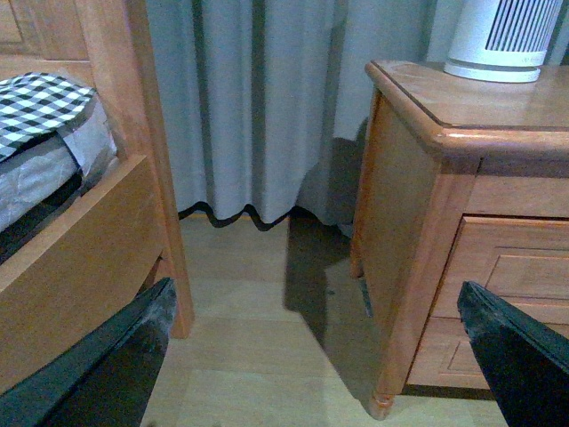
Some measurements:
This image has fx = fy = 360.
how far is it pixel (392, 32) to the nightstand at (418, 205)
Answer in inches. 20.8
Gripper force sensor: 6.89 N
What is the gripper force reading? 6.89 N
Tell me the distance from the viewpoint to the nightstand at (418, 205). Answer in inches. 15.5
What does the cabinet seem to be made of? It seems to be made of wood.
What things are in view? Bed, bedding, curtain, wooden cabinet, white cylindrical device, floor, gripper fingers.
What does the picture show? A bedroom corner with a wooden bed frame on the left, a wooden cabinet with drawers on the right, and a grey-blue curtain behind them.
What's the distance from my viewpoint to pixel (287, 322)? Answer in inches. 28.9
